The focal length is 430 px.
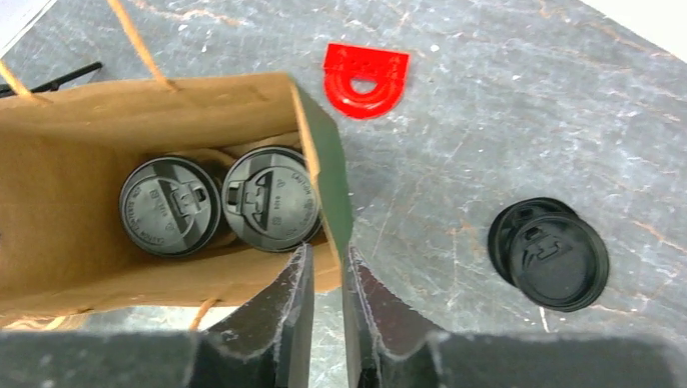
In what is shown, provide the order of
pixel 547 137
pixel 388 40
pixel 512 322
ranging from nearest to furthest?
pixel 512 322, pixel 547 137, pixel 388 40

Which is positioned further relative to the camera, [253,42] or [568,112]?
[253,42]

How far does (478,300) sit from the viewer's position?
449mm

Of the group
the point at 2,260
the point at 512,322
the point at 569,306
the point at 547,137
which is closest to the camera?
the point at 2,260

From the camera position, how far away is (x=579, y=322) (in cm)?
43.4

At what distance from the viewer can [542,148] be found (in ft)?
1.57

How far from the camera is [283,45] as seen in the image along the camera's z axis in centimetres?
54.4

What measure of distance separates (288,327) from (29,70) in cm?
67.8

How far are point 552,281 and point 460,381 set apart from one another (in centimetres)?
42.9

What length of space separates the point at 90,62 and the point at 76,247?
0.38 m

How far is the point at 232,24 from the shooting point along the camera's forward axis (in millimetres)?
559

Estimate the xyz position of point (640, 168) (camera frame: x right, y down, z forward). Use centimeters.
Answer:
(31.4, -2.7, 46.4)

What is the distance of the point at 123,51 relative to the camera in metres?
0.57

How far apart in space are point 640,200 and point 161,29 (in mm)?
605

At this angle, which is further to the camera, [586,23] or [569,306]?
[586,23]

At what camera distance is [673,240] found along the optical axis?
0.44 meters

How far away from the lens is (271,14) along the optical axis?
0.56 metres

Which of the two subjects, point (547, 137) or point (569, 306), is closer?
point (569, 306)

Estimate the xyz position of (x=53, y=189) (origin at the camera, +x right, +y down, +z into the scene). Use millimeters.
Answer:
(-193, -3, 282)

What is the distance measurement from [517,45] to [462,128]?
0.12m

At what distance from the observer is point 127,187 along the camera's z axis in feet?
1.06

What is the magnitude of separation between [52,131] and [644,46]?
58.2cm

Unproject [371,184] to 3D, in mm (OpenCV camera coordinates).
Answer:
(31, -10, 490)
